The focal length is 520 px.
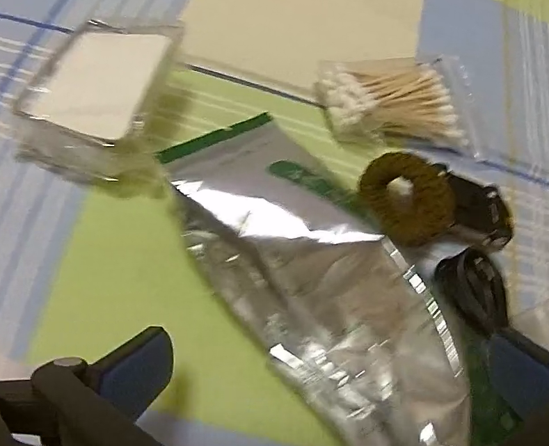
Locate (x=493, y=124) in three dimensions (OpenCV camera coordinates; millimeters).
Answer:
(138, -63, 305)

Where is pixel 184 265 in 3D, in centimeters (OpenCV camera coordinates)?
(-4.0, 1.9, 22.6)

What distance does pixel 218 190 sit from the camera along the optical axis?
20.0cm

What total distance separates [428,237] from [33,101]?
0.634 ft

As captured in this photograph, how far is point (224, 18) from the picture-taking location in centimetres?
29.6

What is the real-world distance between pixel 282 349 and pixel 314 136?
12.0 cm

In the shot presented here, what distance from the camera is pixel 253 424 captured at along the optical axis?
0.20 meters

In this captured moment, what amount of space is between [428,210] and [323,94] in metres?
0.09

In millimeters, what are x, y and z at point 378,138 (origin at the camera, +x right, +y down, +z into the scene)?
(56, -46, 276)

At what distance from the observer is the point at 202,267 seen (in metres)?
0.21

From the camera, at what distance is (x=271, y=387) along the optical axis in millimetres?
209

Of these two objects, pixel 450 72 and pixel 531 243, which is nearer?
pixel 531 243

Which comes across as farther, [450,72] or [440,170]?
[450,72]

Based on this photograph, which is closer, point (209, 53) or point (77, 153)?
point (77, 153)

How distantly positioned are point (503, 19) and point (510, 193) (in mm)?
170

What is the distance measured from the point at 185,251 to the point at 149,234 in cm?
1.8

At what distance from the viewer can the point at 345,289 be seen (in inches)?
7.69

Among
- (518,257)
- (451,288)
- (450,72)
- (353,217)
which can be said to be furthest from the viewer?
(450,72)

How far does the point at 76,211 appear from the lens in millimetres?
226

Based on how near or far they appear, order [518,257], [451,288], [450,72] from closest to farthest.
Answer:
[451,288], [518,257], [450,72]

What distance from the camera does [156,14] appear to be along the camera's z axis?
28.7 centimetres

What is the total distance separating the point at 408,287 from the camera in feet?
0.62

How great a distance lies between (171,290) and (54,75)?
114mm
